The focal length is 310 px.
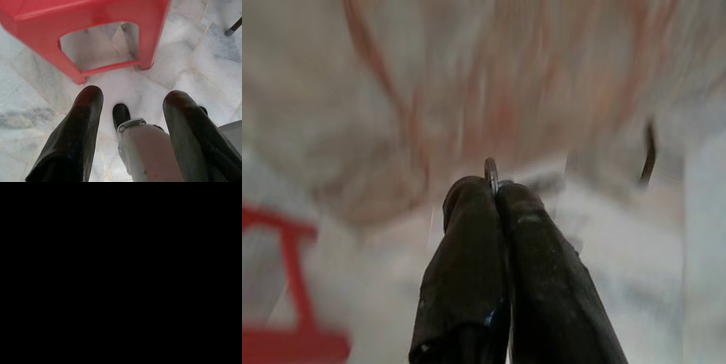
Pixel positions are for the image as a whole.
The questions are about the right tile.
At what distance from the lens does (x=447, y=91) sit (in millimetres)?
336

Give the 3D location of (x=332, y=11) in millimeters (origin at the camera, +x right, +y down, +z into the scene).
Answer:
(-108, -120, 219)

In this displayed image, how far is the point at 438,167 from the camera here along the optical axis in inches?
18.59

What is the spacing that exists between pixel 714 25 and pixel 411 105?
465mm

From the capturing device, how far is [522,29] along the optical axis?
305 mm

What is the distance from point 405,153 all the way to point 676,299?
2.162ft

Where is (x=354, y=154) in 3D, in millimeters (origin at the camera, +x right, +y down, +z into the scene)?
(-153, -28, 365)

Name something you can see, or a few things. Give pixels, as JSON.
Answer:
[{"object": "thin metal ring", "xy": [490, 175]}]

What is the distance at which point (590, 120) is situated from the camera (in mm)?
547

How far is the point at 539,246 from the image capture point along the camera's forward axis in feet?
0.202

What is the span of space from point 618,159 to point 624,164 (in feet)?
0.069

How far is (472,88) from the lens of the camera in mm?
351

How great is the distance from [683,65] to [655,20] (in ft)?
0.607

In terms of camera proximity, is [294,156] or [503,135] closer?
[294,156]

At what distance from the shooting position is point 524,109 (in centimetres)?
43.0

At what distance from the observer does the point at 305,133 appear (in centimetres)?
30.8

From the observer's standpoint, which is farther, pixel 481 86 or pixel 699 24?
pixel 699 24

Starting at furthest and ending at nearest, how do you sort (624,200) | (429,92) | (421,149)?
(624,200)
(421,149)
(429,92)
